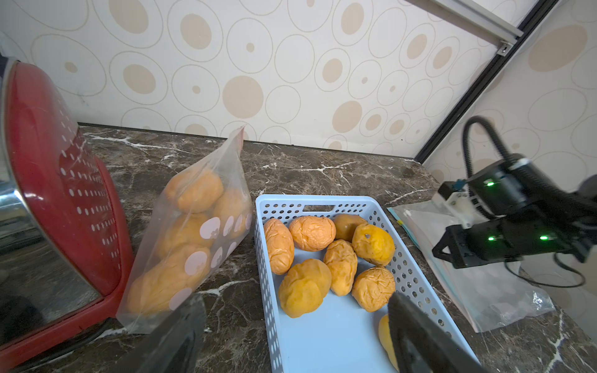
[request] If the image were flipped only top to bottom, which side of the red toaster near <65, 242> would the potato near <340, 259> be on, right or left?
[reply] Right.
[request] With pixel x growing to the right, is the potato near <340, 259>'s x-coordinate larger or smaller than the gripper's in the camera image?
[reply] Larger.
[request] If I pad the canvas so the red toaster near <65, 242> ends up centred, which side needs no padding, left or right?
[reply] Right.
